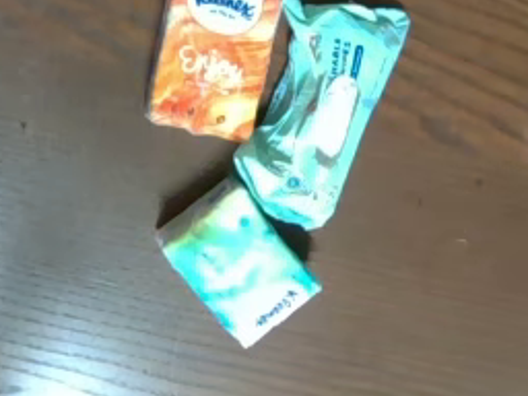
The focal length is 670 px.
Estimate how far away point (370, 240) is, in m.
0.381
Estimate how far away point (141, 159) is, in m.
0.348
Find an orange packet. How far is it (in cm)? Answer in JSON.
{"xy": [221, 11], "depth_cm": 31.0}
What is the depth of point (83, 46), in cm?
33.2
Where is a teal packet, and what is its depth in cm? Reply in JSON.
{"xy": [349, 36], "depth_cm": 32.3}
